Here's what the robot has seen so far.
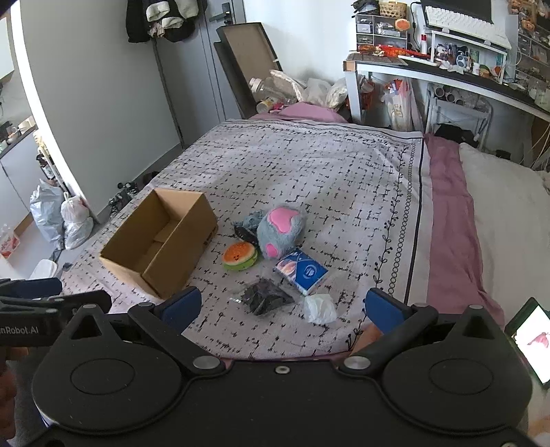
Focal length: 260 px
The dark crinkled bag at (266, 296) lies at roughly 0.356 meters from the camera.
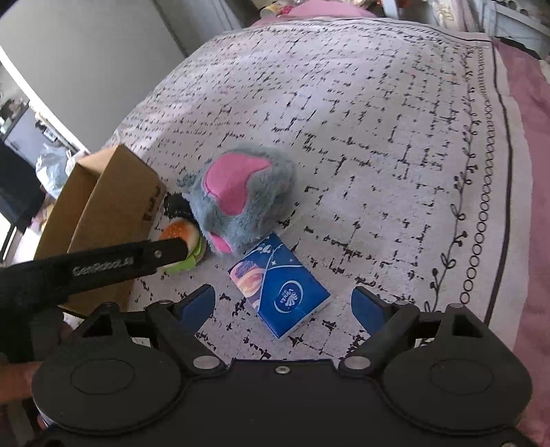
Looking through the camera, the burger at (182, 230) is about 0.230 meters away.
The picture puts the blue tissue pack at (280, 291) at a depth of 0.185 meters.
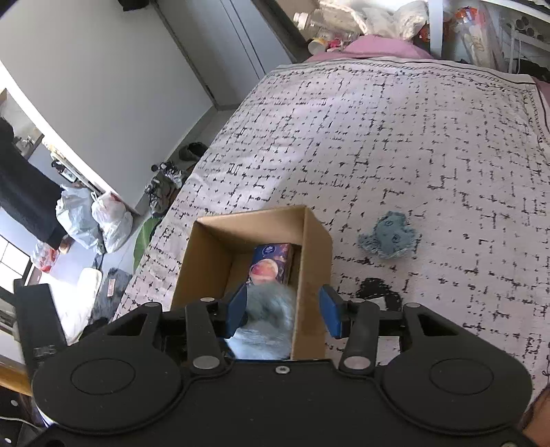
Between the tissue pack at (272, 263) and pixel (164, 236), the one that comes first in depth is the tissue pack at (272, 263).
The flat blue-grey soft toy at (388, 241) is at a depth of 0.277 meters.
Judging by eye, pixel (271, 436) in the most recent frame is 0.035 meters from the camera.
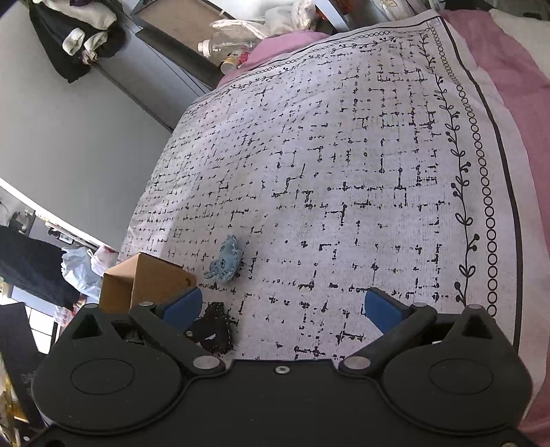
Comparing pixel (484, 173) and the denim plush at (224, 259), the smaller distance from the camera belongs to pixel (484, 173).
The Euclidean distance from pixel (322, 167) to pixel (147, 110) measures 1.700 meters.
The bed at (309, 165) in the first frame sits 0.648 meters from the camera.
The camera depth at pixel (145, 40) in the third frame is 1.029 meters.
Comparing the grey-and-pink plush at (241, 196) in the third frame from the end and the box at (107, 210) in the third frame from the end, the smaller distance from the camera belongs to the grey-and-pink plush.
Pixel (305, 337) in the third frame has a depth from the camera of 0.208 meters.
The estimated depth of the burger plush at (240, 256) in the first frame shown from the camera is 0.422 meters.
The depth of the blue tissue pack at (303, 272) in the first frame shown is 0.395 meters.
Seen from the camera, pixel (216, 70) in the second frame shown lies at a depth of 0.471 meters.
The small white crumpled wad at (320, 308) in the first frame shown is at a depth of 0.343 meters.
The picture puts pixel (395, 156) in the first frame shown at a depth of 0.641 meters.
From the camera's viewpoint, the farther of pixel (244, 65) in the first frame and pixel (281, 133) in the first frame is pixel (244, 65) in the first frame.
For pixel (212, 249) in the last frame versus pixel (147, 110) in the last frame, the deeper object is pixel (147, 110) in the last frame.
